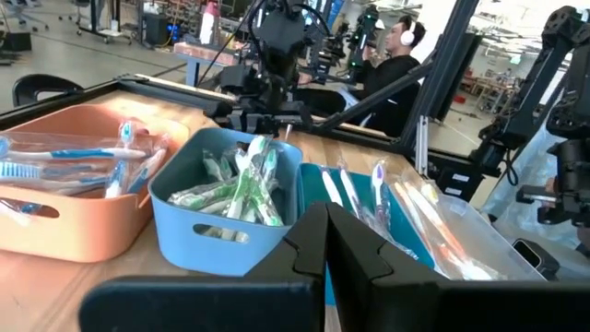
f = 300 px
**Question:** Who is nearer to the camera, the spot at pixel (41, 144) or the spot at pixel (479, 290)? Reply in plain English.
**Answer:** Closer: the spot at pixel (479, 290)

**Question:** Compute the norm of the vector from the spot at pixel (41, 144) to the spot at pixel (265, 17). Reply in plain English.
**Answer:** Around 34.5 centimeters, point to point.

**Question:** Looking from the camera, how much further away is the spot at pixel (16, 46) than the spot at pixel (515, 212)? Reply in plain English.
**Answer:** The spot at pixel (16, 46) is farther by 130.7 centimeters.

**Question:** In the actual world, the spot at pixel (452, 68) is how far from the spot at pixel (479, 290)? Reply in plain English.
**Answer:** 80.4 centimeters

